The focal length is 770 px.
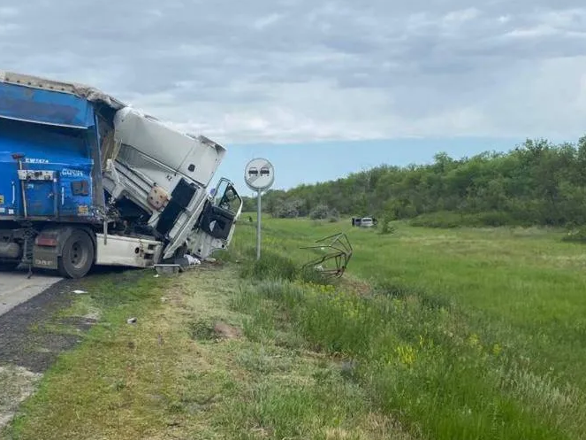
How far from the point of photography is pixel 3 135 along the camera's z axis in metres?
14.4

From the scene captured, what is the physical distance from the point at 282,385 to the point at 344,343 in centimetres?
247

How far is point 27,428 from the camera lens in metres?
5.46

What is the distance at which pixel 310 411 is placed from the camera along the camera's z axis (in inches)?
238

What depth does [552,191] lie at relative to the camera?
63.4 meters

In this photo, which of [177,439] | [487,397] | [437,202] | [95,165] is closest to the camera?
[177,439]

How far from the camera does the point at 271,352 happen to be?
8745 mm

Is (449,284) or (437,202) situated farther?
(437,202)

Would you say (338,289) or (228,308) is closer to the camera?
(228,308)

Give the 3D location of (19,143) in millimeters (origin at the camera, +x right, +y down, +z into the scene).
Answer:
(-5186, -1437, 14518)

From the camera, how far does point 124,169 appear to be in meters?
16.8

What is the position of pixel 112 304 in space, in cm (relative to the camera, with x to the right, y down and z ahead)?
(-287, 134, 1207)

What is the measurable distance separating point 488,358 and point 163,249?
9116mm

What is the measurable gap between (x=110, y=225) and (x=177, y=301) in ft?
15.0

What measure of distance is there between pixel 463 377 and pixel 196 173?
10876 mm

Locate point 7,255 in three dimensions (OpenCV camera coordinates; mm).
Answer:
(-5691, 704, 15071)

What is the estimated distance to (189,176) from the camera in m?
17.3

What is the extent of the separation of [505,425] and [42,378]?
4.07 m

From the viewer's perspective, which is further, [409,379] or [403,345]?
[403,345]

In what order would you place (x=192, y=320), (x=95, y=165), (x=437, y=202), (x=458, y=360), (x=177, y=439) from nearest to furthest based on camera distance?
1. (x=177, y=439)
2. (x=458, y=360)
3. (x=192, y=320)
4. (x=95, y=165)
5. (x=437, y=202)

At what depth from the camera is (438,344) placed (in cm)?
1026

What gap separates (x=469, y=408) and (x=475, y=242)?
121 ft

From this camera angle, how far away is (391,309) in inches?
526
